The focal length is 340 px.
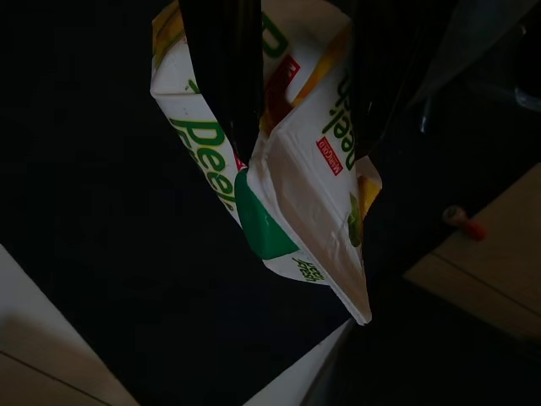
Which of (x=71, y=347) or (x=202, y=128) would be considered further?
(x=71, y=347)

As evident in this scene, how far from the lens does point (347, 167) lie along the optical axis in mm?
105

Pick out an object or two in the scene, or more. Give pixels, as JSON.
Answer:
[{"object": "white juice carton", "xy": [287, 194]}]

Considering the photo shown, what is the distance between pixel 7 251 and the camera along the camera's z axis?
619 mm

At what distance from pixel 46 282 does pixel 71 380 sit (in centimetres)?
19.5

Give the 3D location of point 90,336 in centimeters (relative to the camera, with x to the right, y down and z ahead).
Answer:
(-34.7, 24.3, 63.7)

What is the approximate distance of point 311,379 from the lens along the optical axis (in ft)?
2.240

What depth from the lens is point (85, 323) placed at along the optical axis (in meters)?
0.634

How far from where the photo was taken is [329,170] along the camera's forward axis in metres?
0.102

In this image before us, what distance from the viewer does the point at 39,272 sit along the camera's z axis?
62.4cm

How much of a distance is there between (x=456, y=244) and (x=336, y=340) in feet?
1.039

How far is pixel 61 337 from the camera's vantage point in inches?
25.10

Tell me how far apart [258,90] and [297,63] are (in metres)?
0.028

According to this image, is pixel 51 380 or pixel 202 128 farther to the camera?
pixel 51 380

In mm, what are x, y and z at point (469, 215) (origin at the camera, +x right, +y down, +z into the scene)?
(409, 12, 685)

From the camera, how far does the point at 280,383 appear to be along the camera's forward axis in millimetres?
680

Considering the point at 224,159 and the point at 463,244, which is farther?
the point at 463,244
